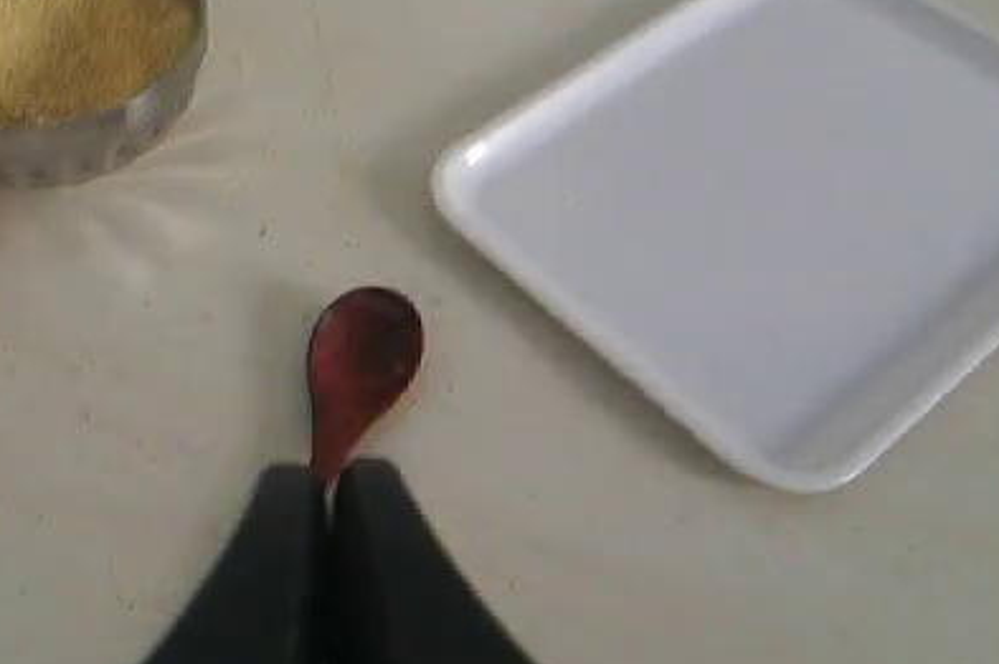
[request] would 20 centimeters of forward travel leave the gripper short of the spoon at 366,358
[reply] yes
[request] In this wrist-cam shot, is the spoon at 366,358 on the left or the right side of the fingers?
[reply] right
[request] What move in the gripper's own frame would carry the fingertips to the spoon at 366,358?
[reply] right 1.6 centimeters / down 13.6 centimeters / forward 30.7 centimeters
